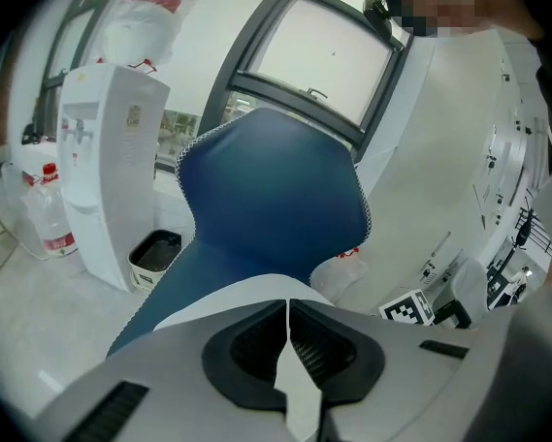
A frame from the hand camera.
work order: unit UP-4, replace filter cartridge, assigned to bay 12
I'd like the distance from the camera to the small bin at 155,257. Answer in a sentence. -> It's about 24.3 in away.
Let me know the depth of the surface at 287,219. Tell me briefly. -> Approximately 14.1 in.
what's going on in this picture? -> it's a wide-angle view from a gripper facing a chair in a bright room, with a water dispenser, a bin and windows around it.
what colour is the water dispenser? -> white
Give the 3D distance separating the surface at 167,240 and the small bin at 155,257. Tell me briefly. -> Straight line: 4.5 in.
Are the camera and the surface at 167,240 less than 70 in apart? Return a boolean. -> true
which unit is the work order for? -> UP-4
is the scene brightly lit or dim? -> it's fairly bright, with daylight coming through the windows.
